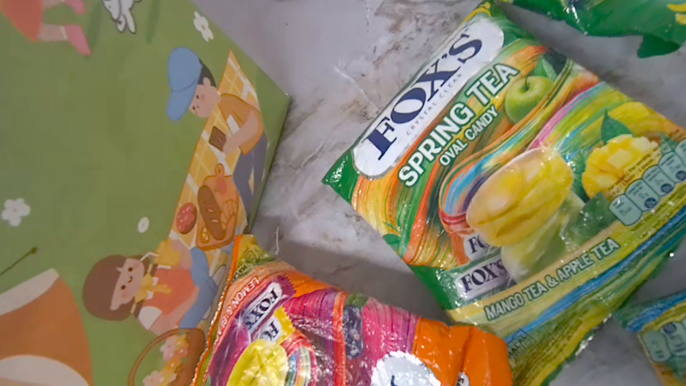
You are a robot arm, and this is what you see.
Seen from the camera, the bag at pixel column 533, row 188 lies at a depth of 18cm.
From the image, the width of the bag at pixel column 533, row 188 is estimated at 14cm.
